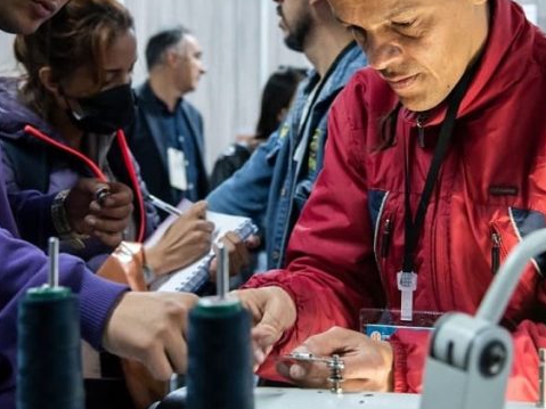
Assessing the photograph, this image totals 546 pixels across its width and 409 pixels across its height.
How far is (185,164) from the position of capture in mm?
4539

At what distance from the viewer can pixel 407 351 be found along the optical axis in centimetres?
137

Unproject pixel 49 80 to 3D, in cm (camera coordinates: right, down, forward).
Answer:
(-48, -27, 244)

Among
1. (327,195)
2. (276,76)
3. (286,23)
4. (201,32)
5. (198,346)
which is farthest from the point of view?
(201,32)

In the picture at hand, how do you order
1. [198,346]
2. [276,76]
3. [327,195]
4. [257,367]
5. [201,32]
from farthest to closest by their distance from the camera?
[201,32], [276,76], [327,195], [257,367], [198,346]

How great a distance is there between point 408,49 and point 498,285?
0.71 m

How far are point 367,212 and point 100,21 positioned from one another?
993 millimetres

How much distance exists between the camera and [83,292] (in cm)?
108

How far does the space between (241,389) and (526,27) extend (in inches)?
33.6

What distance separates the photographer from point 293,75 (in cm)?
433

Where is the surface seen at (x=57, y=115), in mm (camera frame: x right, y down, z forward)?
(-467, -193, 2452)

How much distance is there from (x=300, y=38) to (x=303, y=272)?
3.88 feet

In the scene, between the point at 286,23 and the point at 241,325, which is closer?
the point at 241,325

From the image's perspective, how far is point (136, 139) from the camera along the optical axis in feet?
14.2

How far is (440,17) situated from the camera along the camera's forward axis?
1.48 meters

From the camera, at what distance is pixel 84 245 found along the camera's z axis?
2355 mm

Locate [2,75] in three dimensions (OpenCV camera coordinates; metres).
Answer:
(-0.61, -0.29, 2.57)

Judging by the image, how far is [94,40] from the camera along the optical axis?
7.93ft

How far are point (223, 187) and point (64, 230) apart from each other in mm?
1333

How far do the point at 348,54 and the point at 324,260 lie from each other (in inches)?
38.0

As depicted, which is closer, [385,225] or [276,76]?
[385,225]

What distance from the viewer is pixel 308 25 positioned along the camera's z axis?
2.72 meters

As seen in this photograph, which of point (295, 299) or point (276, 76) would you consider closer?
point (295, 299)
